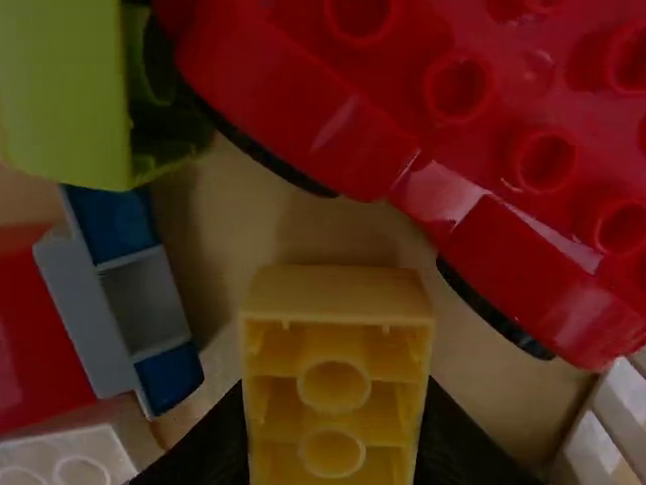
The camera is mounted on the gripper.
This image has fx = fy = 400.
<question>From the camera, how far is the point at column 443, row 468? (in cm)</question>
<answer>6.3 cm</answer>
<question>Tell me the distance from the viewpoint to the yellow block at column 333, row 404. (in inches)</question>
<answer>2.7 in</answer>
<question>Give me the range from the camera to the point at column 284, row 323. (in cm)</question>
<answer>6.6 cm</answer>
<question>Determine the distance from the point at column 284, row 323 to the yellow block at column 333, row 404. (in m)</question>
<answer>0.017 m</answer>
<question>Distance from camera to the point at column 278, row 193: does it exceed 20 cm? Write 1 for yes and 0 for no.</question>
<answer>0</answer>
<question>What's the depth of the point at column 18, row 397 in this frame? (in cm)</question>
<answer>7.0 cm</answer>
